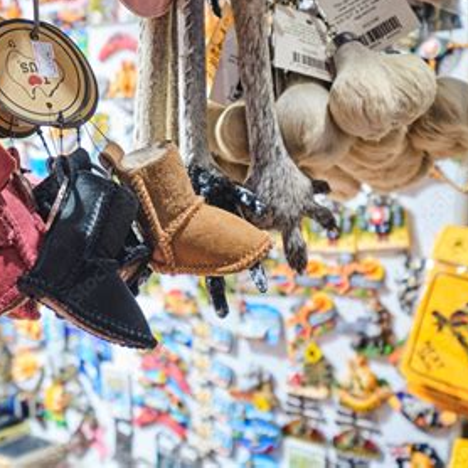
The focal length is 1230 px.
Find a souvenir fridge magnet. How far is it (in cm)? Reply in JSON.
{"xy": [421, 413], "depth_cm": 131.0}
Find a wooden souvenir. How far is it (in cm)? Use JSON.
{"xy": [37, 74], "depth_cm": 74.8}
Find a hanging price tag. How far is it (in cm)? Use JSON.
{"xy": [369, 7], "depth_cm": 97.8}
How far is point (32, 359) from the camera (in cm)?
179.4
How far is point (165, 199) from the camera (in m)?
0.77
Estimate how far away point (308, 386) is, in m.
1.41
